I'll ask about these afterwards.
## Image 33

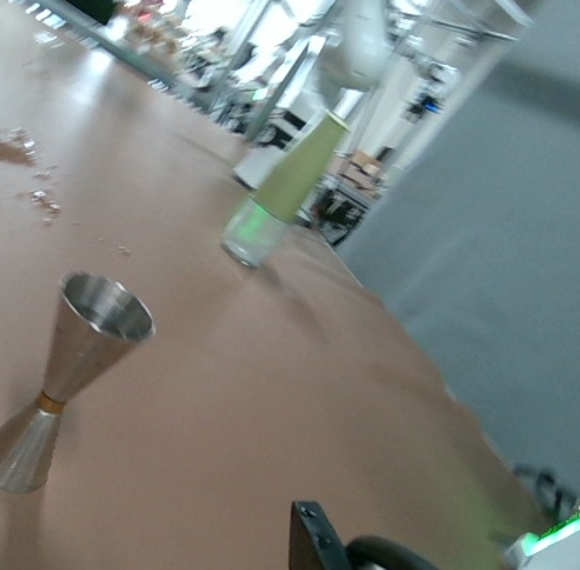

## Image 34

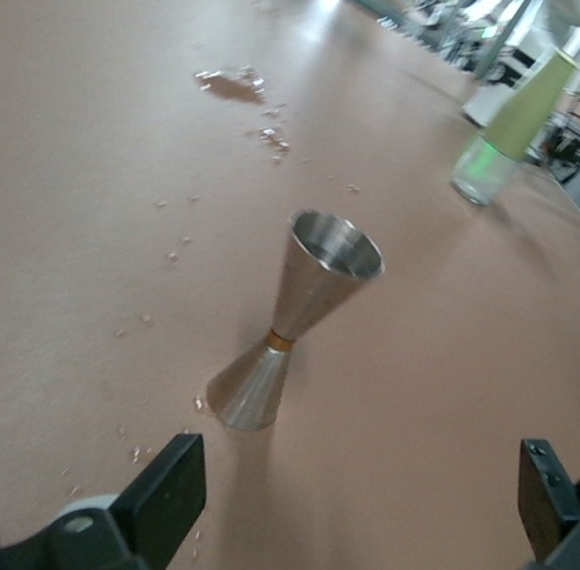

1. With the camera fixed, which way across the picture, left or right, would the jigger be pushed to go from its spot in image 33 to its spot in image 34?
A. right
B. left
A
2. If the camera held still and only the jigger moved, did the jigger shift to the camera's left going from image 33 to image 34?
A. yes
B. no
B
